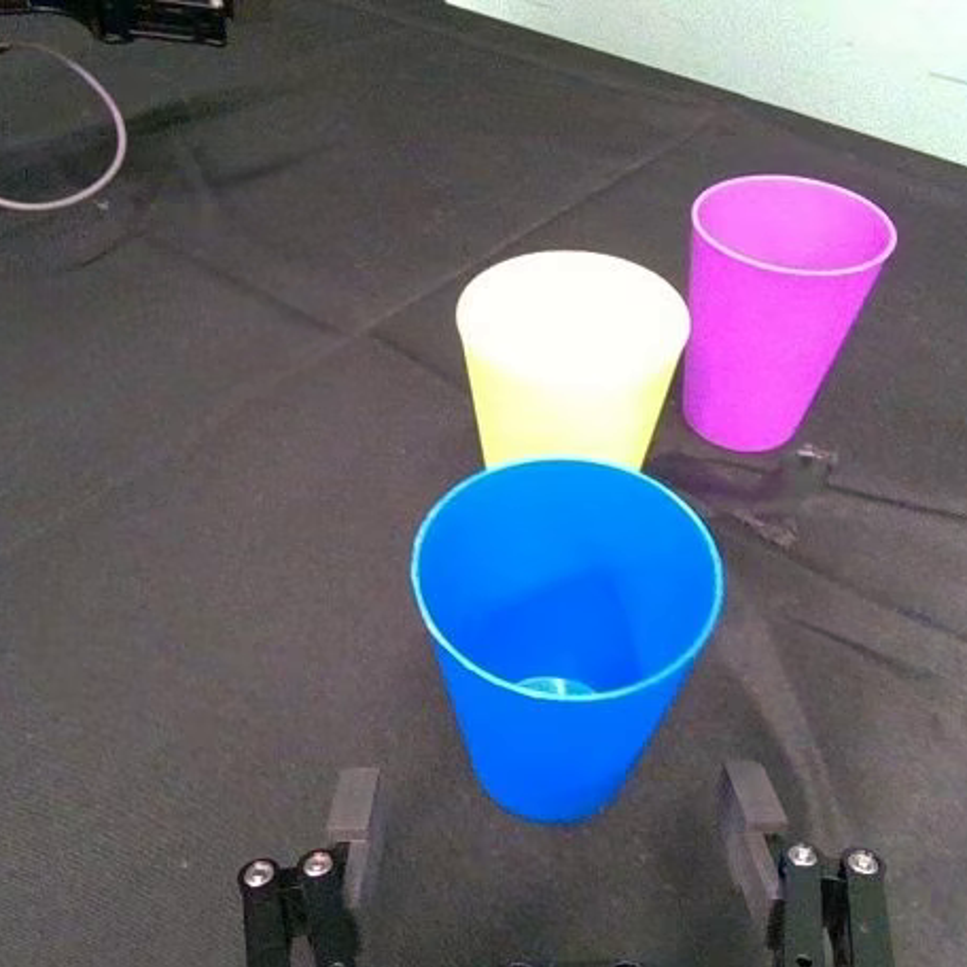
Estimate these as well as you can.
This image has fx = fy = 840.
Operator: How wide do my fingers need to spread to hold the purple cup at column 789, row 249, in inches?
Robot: 2.2
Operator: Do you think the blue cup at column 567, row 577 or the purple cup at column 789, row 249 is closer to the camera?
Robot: blue cup
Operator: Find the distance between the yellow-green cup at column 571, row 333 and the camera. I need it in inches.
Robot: 10.0
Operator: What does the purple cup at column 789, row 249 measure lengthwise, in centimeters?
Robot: 9.3
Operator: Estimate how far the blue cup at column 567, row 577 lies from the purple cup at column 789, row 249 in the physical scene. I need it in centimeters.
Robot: 16.5
